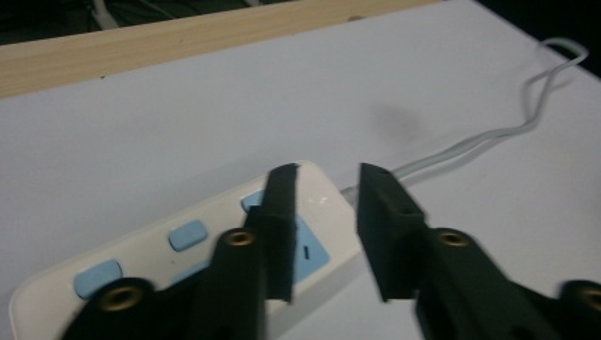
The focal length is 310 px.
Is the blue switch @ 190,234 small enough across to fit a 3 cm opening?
Yep
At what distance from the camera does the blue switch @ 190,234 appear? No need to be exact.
The camera is 16 cm from the blue switch @ 190,234.
